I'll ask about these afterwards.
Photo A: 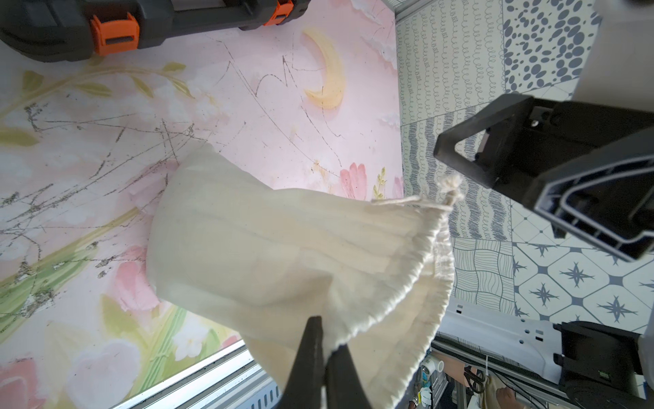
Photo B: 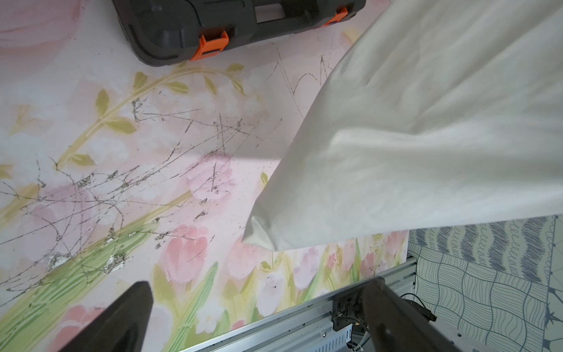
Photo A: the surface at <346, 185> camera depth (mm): 541
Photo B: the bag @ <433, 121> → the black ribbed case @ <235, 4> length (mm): 211
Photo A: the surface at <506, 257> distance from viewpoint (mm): 624
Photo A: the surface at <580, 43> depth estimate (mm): 500
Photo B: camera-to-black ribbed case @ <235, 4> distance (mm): 229
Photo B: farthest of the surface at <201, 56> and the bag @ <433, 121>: surface at <201, 56>
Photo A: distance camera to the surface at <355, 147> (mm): 568
